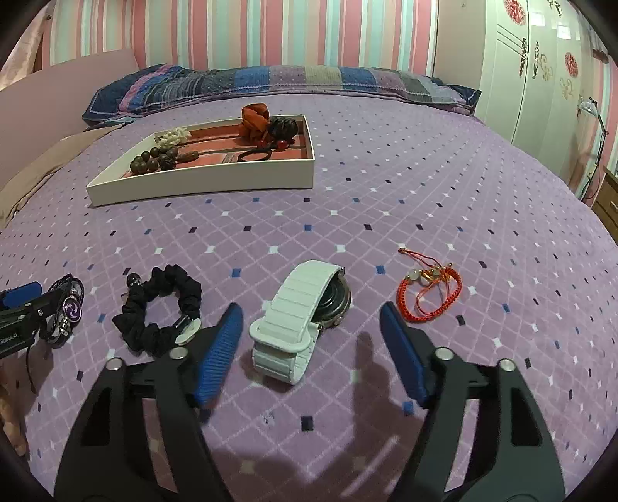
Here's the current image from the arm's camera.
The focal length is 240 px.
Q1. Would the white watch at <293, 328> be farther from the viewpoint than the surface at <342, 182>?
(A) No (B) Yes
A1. A

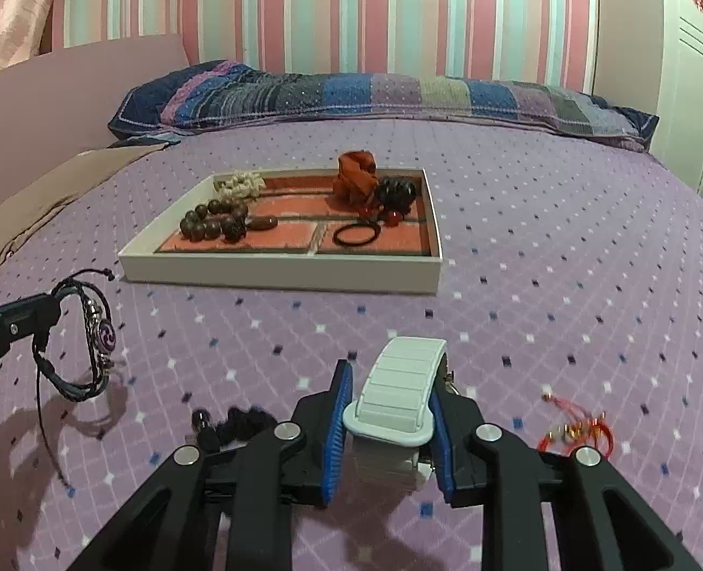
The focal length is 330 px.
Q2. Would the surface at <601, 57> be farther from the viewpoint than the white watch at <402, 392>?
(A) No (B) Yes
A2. B

